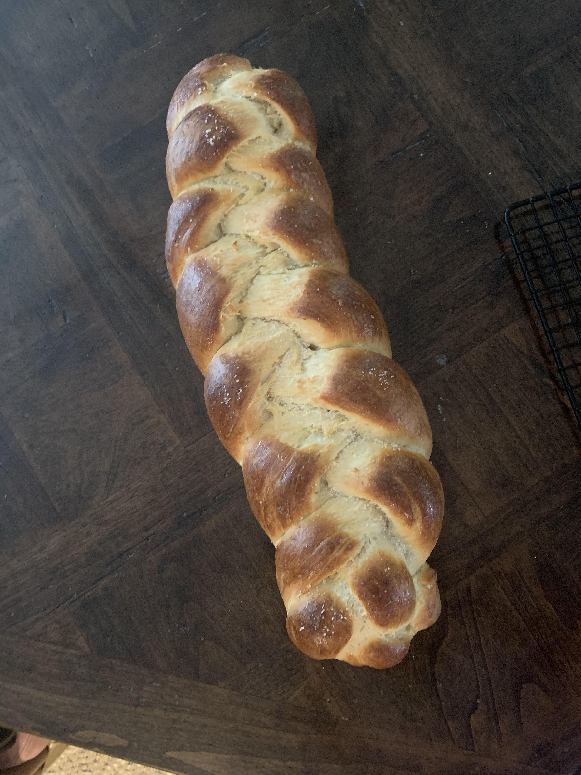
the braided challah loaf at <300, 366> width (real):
4.6 inches.
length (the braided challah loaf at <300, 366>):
15.4 inches.
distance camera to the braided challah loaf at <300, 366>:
21.7 inches.
